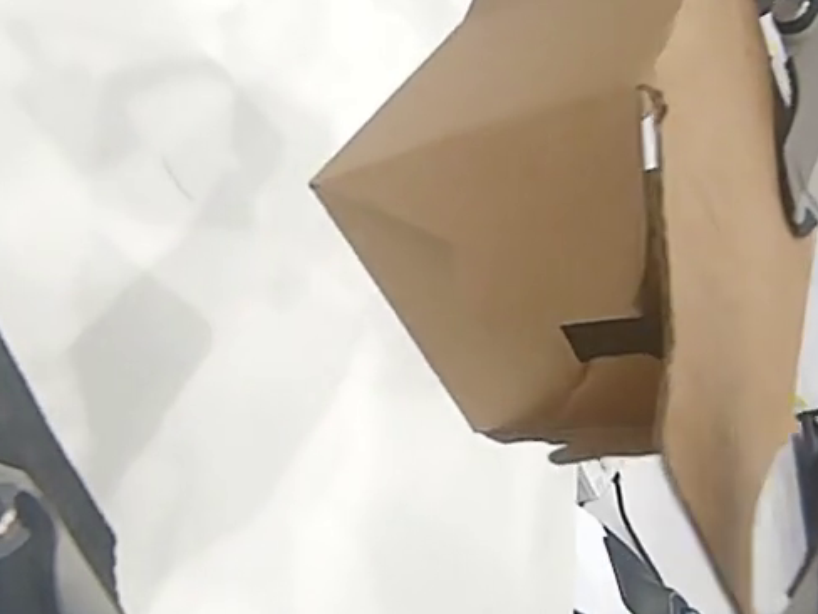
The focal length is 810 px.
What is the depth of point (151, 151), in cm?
33.0
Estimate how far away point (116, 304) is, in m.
0.296
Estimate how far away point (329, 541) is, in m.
0.336
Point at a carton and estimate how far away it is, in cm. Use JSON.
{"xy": [559, 190], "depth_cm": 14.0}
